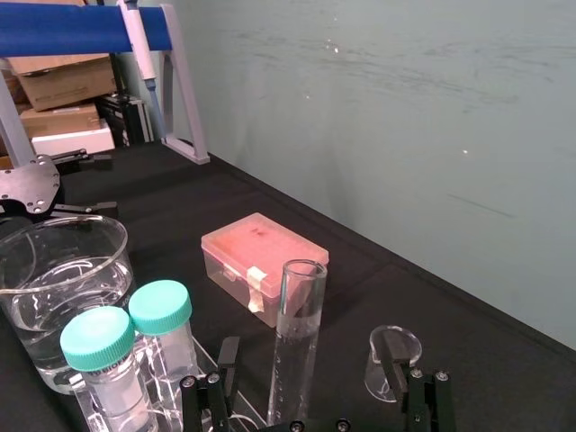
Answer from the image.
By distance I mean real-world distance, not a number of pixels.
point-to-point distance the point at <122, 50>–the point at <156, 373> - 0.554m
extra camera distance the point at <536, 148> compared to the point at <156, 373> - 0.310m
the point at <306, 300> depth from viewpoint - 0.139m
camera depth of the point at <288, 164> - 1.013m
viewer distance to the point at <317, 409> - 0.281m
